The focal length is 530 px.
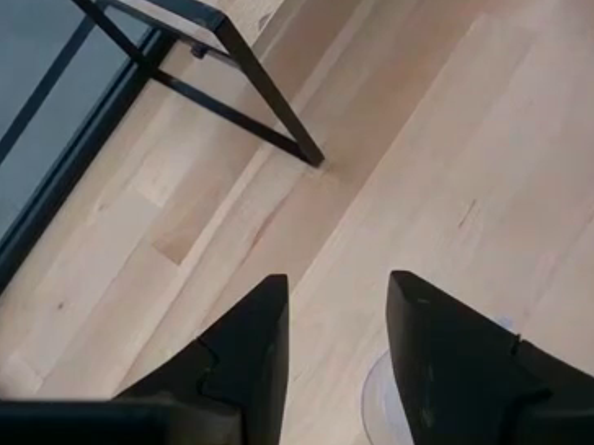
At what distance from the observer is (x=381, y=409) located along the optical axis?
1.160 feet

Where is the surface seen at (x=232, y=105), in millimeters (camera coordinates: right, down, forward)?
(-57, -103, 460)

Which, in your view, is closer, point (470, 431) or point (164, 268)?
point (470, 431)

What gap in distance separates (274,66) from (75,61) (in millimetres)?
1522

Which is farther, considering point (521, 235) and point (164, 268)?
point (164, 268)

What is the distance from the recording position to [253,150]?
1.443 feet

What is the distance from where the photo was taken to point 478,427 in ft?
0.227

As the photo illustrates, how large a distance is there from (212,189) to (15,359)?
0.235 meters

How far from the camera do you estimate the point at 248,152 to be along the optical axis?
1.446ft

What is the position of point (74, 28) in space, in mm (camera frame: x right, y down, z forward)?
(-772, -672, 1780)

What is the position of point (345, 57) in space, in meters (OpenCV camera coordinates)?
(0.039, -0.136, 0.435)

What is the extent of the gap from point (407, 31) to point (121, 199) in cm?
28.4

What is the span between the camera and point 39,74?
177.3cm

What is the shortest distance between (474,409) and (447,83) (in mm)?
366

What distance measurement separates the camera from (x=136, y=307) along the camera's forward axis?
17.18 inches

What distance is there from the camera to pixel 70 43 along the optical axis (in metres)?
1.766

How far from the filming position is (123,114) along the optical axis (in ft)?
1.627

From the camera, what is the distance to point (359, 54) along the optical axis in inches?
17.01

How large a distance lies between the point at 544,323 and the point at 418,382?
28.4 cm

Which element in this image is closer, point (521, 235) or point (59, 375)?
point (521, 235)

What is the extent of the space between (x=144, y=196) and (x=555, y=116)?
332mm

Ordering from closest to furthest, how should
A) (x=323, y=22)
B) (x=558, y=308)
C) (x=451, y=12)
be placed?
(x=558, y=308) < (x=451, y=12) < (x=323, y=22)

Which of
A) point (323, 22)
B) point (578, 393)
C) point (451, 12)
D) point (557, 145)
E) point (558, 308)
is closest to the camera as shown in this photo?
point (578, 393)
